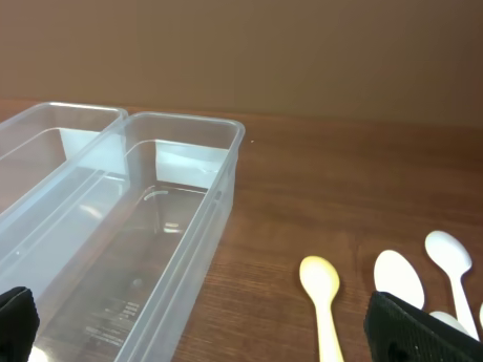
The axial distance from the jaws to the yellow spoon at (321, 293) is 15.2 centimetres.
Horizontally, the yellow spoon at (321, 293) is offset from the gripper to the right.
